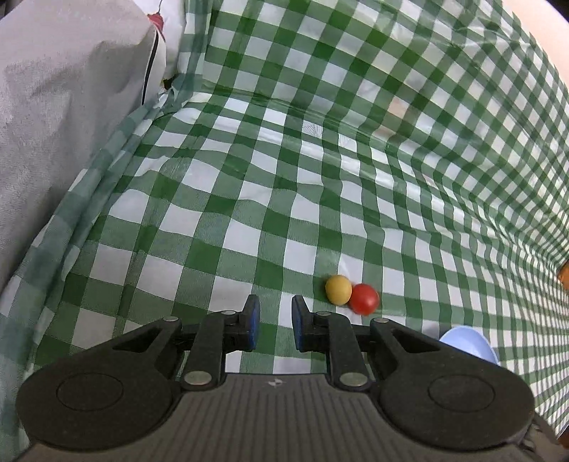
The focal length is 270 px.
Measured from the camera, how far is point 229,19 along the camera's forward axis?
0.279 metres

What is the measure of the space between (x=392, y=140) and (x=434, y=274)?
0.808ft

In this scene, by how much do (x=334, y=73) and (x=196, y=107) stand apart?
0.215 meters

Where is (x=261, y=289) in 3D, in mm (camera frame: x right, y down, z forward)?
(-14, 46, 232)

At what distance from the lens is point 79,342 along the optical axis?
147 mm

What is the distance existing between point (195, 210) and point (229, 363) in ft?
0.465

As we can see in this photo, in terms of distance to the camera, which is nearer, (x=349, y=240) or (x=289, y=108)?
(x=349, y=240)

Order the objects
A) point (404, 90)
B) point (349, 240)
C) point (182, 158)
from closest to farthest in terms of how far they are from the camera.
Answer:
point (182, 158) → point (349, 240) → point (404, 90)

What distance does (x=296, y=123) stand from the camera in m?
0.388

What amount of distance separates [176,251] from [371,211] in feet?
0.816

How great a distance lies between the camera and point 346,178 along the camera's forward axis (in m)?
0.354

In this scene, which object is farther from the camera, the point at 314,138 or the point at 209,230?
the point at 314,138

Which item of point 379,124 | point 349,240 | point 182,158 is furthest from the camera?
point 379,124

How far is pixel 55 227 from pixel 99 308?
0.242ft

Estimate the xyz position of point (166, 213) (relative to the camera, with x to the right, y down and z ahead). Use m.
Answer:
(-0.103, -0.023, 0.231)

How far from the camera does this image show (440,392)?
0.155 ft

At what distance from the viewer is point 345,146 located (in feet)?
1.308

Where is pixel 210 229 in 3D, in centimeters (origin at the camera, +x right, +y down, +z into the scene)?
(-6.2, -0.8, 24.1)

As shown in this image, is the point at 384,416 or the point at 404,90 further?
the point at 404,90

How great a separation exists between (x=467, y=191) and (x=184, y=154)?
1.858 ft

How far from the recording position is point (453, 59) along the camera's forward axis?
0.946 ft

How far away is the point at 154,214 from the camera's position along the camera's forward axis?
225mm

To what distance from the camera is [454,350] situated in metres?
0.063
